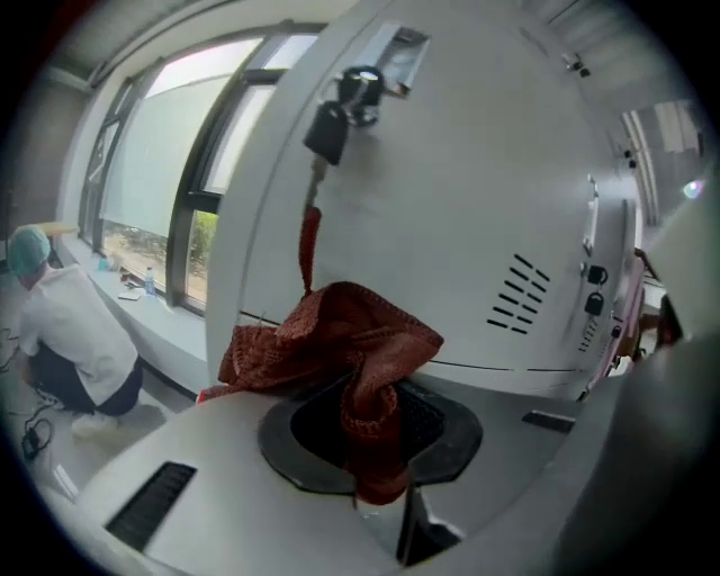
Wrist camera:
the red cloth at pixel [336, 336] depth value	9.5 centimetres
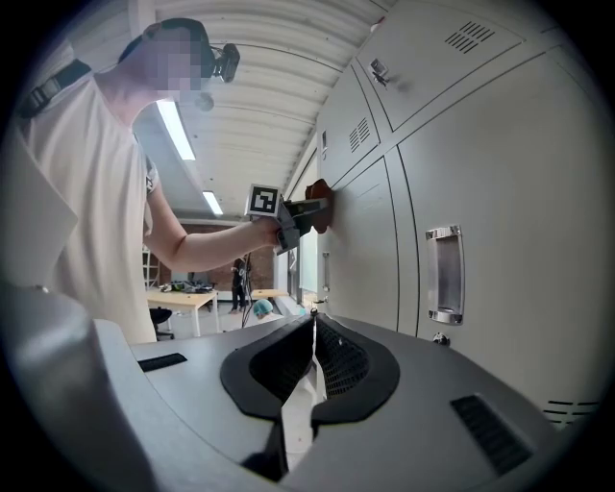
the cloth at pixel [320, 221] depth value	36.3 centimetres
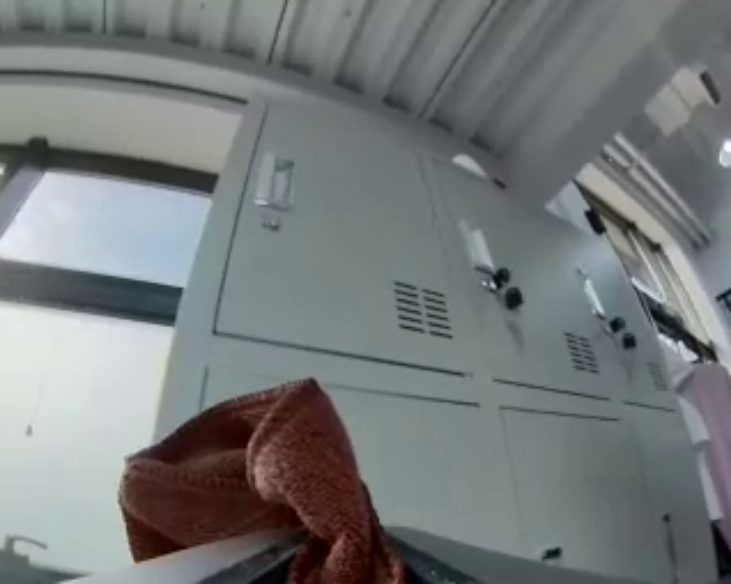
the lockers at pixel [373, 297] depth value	35.4 centimetres
